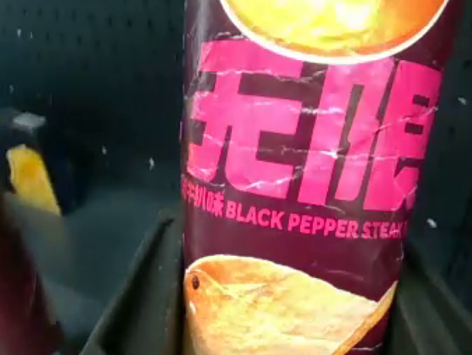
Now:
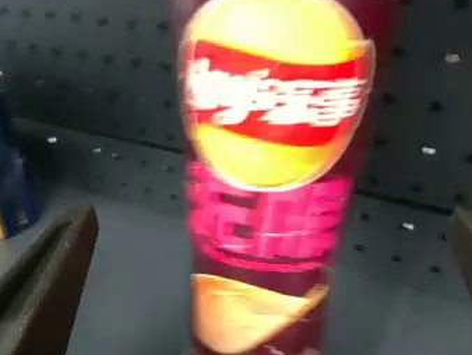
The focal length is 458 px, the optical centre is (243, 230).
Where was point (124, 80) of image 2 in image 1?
[137, 108]
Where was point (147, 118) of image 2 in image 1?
[152, 132]
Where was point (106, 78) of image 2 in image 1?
[125, 106]
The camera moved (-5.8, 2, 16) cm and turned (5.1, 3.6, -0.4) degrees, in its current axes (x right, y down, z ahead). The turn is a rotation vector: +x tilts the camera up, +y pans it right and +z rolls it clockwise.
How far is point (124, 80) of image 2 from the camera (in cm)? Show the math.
Same point in image 1: (137, 108)
Lens distortion: small
With the camera's turn undone = (137, 108) rotated by (-5.1, -3.6, 0.4) degrees = (109, 148)
Parallax in y = 148 - 80 = 68 px
Pixels from centre = 148 - 230 = -82 px
Depth = (focal length * move down - pixels from centre * move ahead) / parallax = (458 * 2 - (-82) * 16) / 68 = (916 - (-1312)) / 68 = 2228 / 68 = 32.8 cm
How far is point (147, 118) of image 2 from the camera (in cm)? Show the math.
Same point in image 1: (152, 132)
Lens distortion: small
With the camera's turn undone = (152, 132) rotated by (-5.1, -3.6, 0.4) degrees = (124, 172)
Parallax in y = 172 - 118 = 54 px
Pixels from centre = 172 - 230 = -58 px
Depth = (focal length * move down - pixels from centre * move ahead) / parallax = (458 * 2 - (-58) * 16) / 54 = (916 - (-928)) / 54 = 1844 / 54 = 34.1 cm
